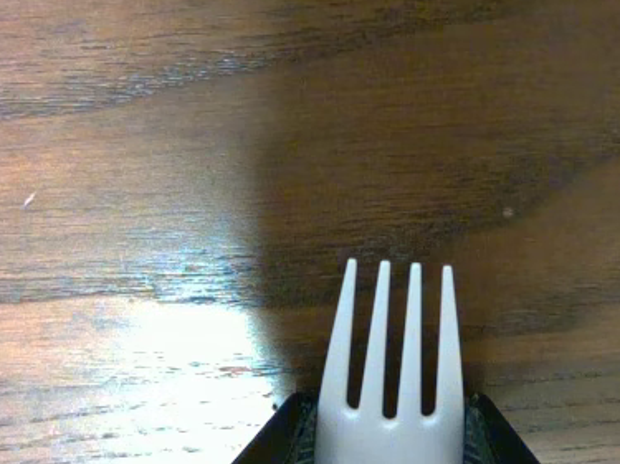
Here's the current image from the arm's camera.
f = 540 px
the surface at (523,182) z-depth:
82 millimetres
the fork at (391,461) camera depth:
87 millimetres
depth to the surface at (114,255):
96 millimetres
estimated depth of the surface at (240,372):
99 millimetres
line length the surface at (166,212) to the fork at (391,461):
56 millimetres
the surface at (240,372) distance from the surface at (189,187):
34 millimetres
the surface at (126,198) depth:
93 millimetres
